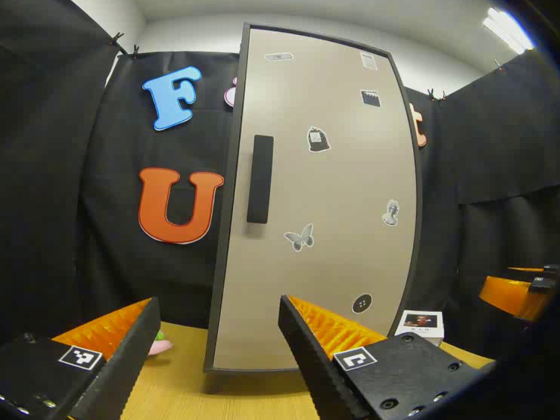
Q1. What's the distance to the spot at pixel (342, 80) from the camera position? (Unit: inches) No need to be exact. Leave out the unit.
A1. 16

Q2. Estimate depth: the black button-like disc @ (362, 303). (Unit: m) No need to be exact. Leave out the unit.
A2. 0.39

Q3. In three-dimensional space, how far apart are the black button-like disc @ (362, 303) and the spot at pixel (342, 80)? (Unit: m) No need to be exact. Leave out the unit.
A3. 0.48

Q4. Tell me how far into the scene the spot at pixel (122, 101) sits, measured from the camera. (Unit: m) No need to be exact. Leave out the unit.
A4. 0.73

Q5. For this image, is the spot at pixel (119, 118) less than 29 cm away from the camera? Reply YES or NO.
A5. NO.

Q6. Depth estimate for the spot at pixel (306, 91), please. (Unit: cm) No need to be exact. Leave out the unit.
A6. 40

